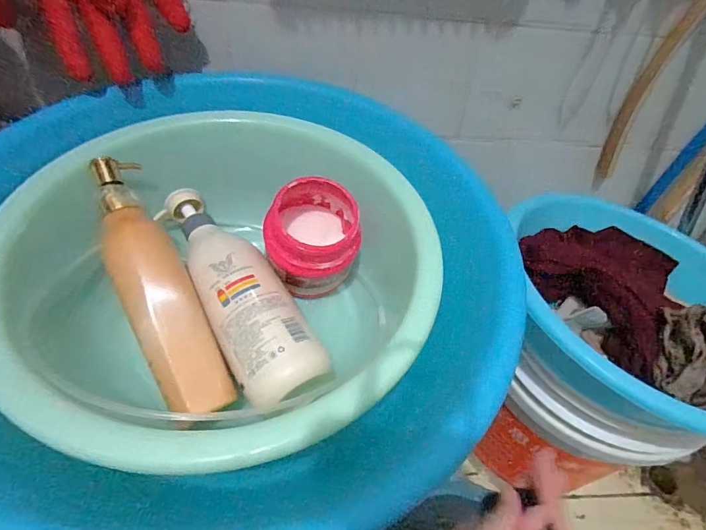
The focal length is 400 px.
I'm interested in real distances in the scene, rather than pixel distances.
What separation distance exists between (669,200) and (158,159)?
70.8 cm

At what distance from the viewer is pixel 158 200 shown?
0.461 metres

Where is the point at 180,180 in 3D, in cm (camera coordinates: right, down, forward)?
(-19.1, -9.4, 45.9)

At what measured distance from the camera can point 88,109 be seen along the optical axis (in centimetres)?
40.2

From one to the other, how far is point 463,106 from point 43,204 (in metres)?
0.472

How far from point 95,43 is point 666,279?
73.0 centimetres

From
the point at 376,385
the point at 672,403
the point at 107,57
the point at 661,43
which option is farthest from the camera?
the point at 661,43

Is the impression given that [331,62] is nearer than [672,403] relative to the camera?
No

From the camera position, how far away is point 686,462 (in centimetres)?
68.1

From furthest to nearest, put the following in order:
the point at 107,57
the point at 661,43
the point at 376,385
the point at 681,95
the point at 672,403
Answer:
the point at 681,95 → the point at 661,43 → the point at 107,57 → the point at 672,403 → the point at 376,385

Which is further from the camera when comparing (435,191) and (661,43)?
(661,43)

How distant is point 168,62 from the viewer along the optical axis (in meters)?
0.426

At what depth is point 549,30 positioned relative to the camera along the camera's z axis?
47.2 centimetres

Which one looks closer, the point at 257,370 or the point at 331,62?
the point at 257,370

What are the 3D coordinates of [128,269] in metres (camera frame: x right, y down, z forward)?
(-0.184, 0.004, 0.341)

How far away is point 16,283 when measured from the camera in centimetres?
31.4

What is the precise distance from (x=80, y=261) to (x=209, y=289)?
11.8 cm

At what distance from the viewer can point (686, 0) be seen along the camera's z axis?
0.438 metres

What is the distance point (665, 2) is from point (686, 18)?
3.7 centimetres

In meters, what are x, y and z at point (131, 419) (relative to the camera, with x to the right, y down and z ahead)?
(-0.137, 0.096, 0.257)

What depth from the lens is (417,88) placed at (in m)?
0.512

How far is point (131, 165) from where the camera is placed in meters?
0.405

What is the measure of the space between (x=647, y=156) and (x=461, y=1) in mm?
381
